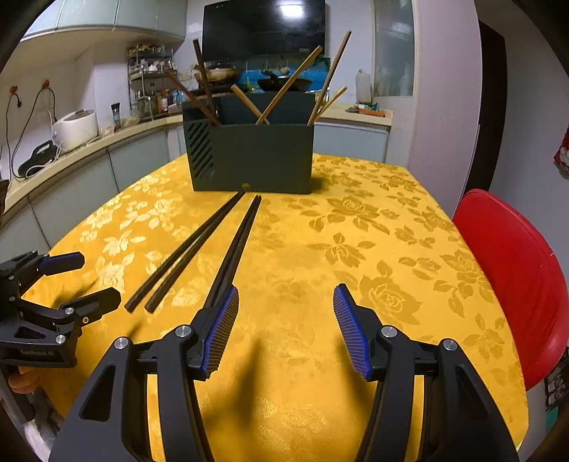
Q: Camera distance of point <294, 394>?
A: roughly 4.5in
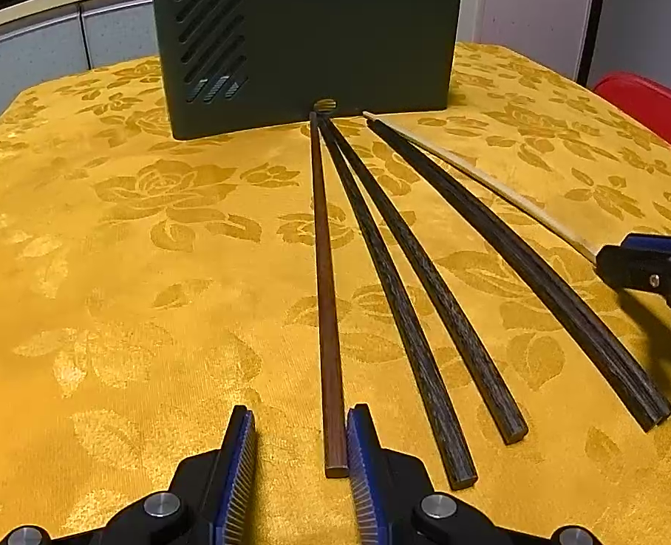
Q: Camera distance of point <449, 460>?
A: roughly 4.6in
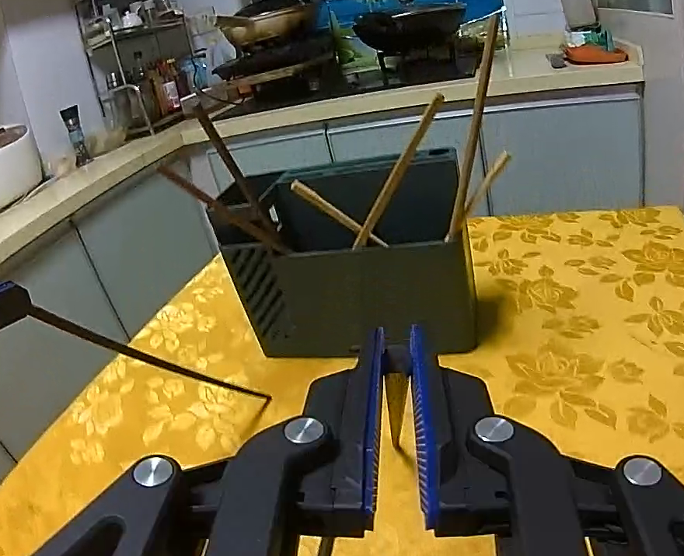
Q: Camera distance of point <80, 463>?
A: roughly 15.0in
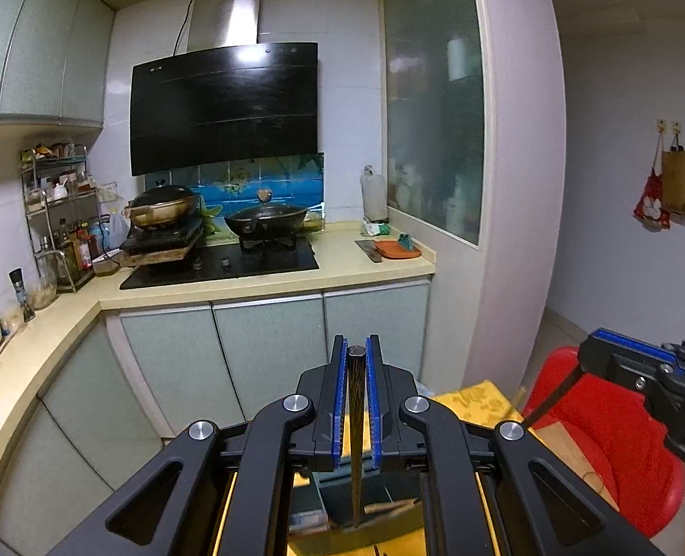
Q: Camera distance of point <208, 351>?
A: roughly 37.2in
